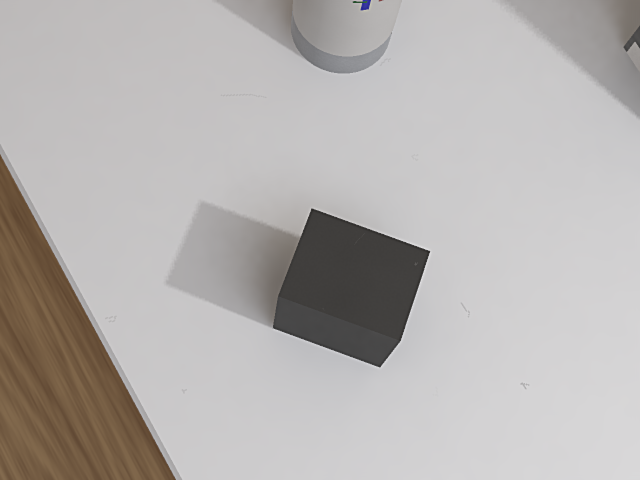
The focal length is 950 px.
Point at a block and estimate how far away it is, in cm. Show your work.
Position in the image: (349, 288)
Opposite edges: (289, 267), (409, 311)
Apparent size = √((409 − 289)² + (311 − 267)²) = 128 px
Physical size ≈ 4.4 cm
Depth = focal length × physical size / apparent size = 950 × 4.4 / 128 = 32.7 cm
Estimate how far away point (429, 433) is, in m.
0.363
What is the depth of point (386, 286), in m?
0.329
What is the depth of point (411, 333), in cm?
37.4
